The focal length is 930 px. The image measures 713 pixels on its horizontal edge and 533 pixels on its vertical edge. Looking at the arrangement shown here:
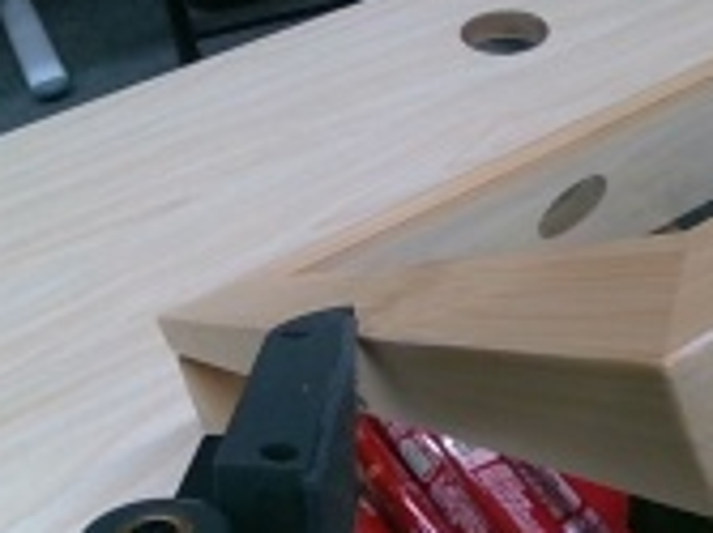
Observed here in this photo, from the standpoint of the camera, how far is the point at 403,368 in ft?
0.388

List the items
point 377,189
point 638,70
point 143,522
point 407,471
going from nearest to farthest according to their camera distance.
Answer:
point 143,522 → point 407,471 → point 377,189 → point 638,70

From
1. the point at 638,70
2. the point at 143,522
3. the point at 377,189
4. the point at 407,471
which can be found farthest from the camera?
the point at 638,70

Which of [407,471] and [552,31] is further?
[552,31]

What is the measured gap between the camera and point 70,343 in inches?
15.17

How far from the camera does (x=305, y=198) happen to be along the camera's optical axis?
0.440 m

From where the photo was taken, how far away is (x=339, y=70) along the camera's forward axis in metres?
0.523

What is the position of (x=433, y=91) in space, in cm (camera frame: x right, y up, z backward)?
(4.2, 9.1, -49.6)

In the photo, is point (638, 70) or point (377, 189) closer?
point (377, 189)

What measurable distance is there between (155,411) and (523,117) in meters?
0.237

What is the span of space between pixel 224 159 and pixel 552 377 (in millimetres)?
402

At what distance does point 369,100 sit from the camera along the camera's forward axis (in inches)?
19.53

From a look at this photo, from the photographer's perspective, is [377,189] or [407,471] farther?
[377,189]

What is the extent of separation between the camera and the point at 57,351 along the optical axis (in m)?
0.383

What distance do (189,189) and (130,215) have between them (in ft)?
0.101

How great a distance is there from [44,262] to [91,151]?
0.280ft

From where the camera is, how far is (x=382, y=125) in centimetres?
47.7

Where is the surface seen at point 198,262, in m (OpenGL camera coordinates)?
(-0.068, 0.001, -0.414)

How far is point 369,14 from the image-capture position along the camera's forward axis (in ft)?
1.859

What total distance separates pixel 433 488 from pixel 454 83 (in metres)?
0.310

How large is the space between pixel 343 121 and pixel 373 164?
0.042 meters

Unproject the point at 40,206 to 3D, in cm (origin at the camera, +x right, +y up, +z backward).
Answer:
(-15.0, 2.8, -45.9)

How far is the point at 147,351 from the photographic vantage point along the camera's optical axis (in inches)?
14.86
